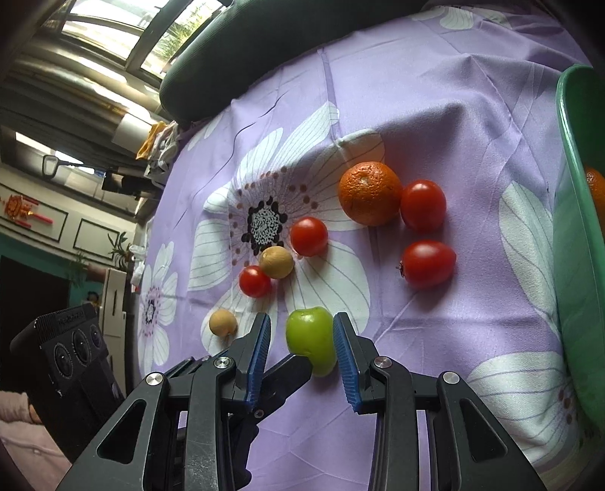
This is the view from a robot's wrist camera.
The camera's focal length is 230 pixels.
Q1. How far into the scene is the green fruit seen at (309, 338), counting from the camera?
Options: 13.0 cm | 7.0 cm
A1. 13.0 cm

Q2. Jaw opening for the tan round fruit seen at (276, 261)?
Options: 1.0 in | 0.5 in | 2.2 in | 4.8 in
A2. 1.0 in

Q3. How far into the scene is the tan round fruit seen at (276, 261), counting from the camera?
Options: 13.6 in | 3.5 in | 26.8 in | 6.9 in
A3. 6.9 in

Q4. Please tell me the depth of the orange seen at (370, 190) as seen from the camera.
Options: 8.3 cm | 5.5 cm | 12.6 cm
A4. 12.6 cm

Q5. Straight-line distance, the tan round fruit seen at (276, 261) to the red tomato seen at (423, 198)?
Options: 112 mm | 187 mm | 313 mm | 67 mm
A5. 112 mm

